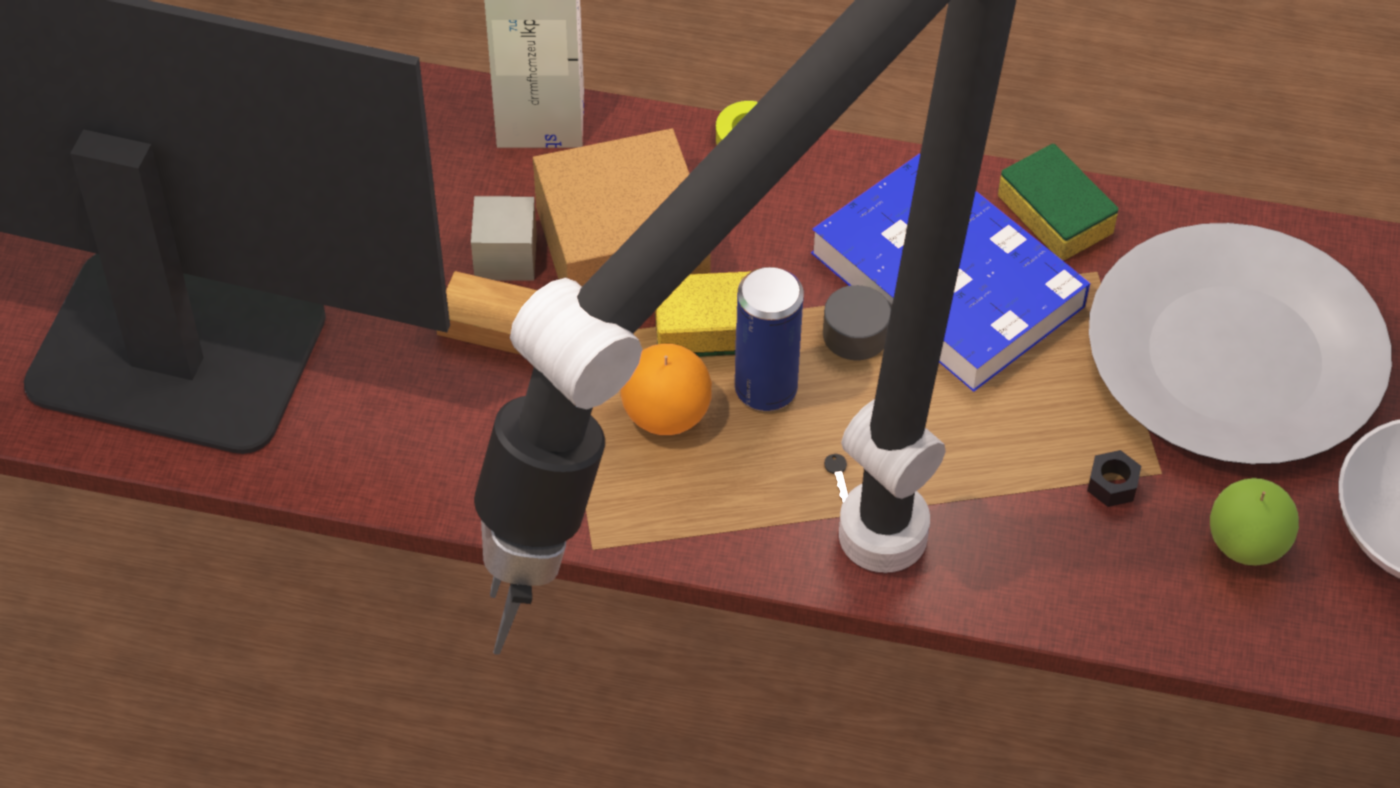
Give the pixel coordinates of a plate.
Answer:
(1240, 343)

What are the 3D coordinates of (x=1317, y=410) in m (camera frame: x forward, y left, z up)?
(2.172, -0.513, -0.014)

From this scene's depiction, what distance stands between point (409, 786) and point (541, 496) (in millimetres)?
1198

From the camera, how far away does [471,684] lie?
2.81 metres

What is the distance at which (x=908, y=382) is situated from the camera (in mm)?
1909

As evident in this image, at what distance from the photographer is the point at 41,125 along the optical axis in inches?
78.63

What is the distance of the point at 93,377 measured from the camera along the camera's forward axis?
7.158 feet

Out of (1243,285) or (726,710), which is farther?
(726,710)

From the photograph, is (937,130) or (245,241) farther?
(245,241)

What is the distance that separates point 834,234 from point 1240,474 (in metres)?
0.40

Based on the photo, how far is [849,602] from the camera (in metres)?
2.07

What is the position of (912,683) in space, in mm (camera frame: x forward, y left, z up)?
(2810, -228, -311)

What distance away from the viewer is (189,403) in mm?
2167

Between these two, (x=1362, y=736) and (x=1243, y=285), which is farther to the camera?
(x=1362, y=736)

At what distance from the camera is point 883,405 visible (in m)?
1.94

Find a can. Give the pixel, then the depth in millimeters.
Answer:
(768, 338), 2091 millimeters

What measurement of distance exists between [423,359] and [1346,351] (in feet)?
2.55

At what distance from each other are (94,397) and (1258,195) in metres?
1.60

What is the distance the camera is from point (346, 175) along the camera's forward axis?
1.94 meters
